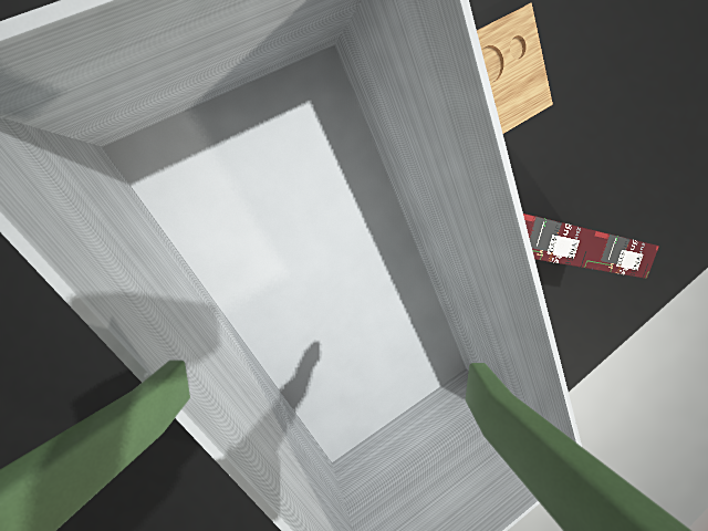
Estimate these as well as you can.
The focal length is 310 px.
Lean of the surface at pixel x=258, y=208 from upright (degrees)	90°
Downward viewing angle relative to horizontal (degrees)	67°
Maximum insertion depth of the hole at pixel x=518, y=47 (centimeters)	0.4 cm
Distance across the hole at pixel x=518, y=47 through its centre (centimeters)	1.9 cm
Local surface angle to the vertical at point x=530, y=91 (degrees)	90°
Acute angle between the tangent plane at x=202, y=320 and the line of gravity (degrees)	0°
